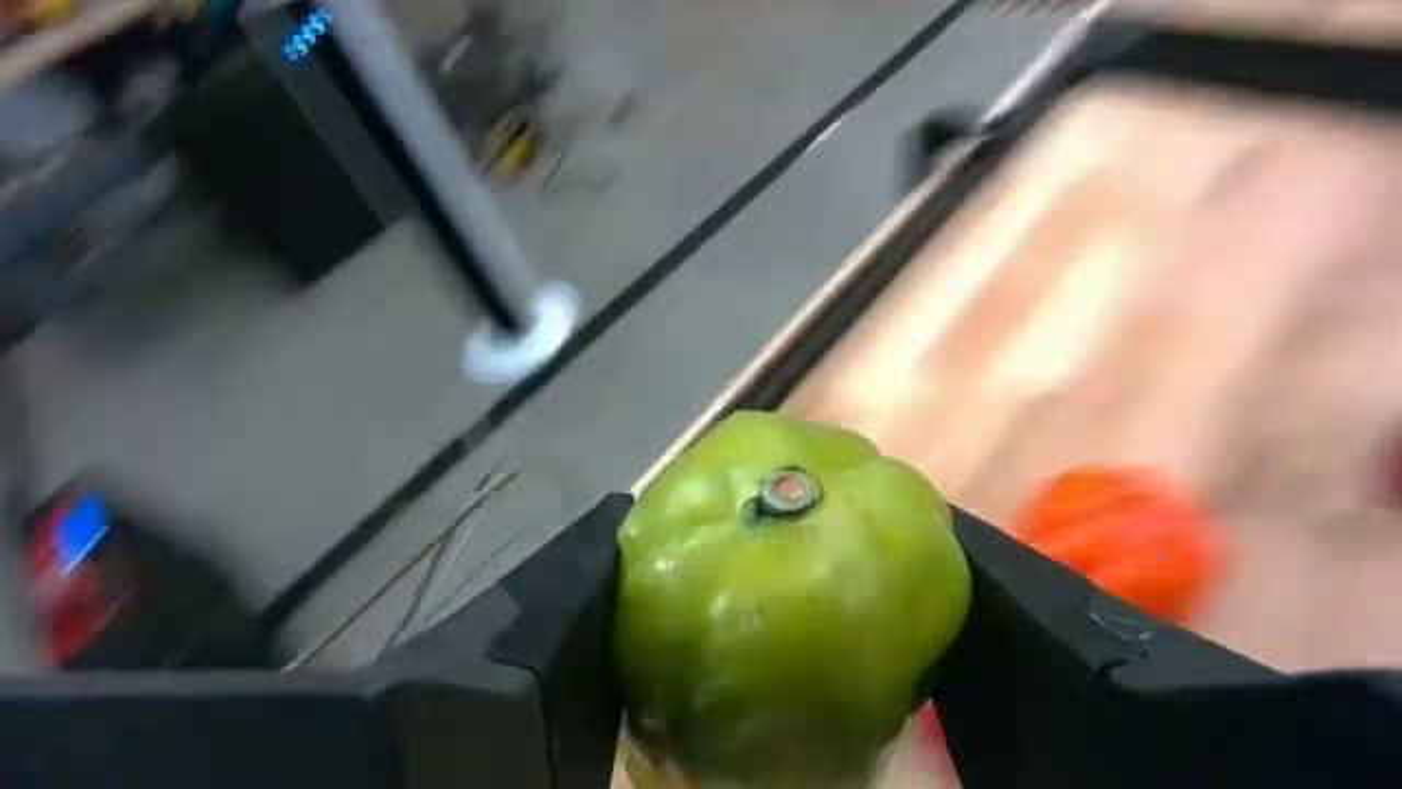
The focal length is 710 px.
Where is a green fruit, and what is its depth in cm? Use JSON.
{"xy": [791, 592], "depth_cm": 7.4}
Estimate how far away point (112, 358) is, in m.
2.37
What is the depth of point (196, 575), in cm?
136.8
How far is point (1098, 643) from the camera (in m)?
0.06
